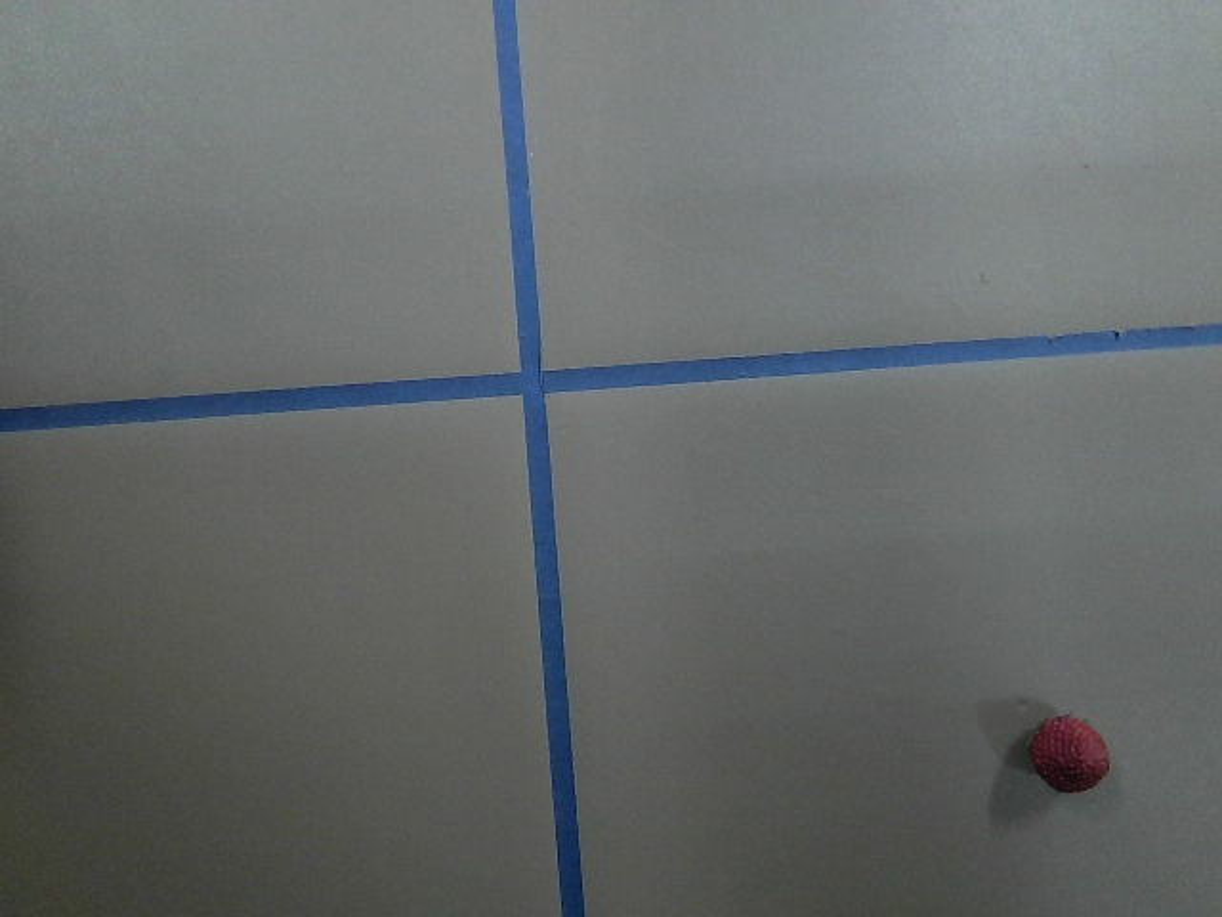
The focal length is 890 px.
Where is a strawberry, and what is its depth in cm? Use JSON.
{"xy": [1070, 755], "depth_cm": 36.8}
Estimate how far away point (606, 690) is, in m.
0.384
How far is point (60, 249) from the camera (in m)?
0.380
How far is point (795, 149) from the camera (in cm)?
39.6
